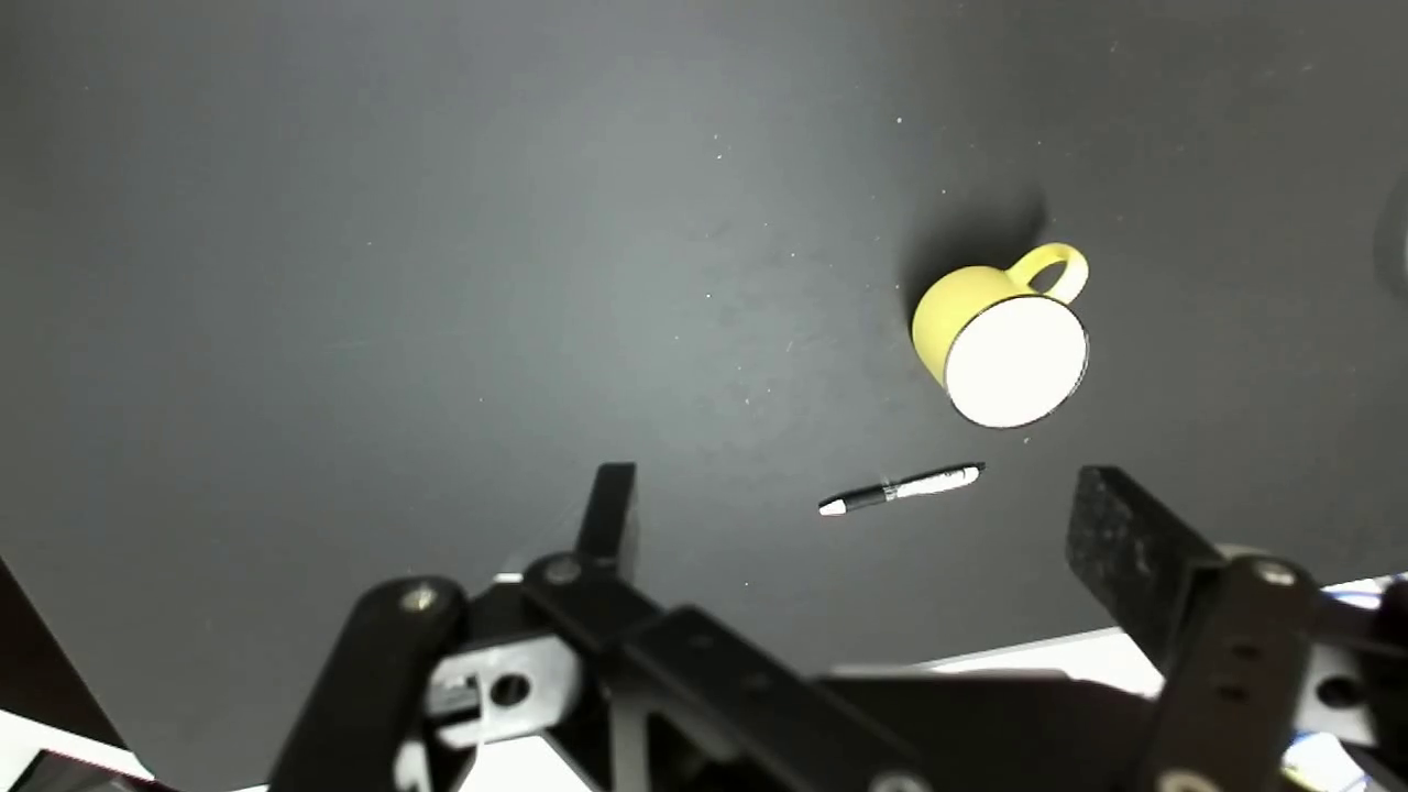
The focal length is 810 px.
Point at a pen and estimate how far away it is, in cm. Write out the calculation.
Pixel: (902, 488)
Endpoints: (819, 510), (982, 470)
Size in the image = sqrt((982 - 819)^2 + (510 - 470)^2) = 168 px
Physical size ≈ 13.8 cm
Depth = focal length * physical size / size in the image = 810 * 13.8 / 168 = 66.5 cm
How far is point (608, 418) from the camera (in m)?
0.613
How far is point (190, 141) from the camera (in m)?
0.504
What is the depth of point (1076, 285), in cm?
57.3
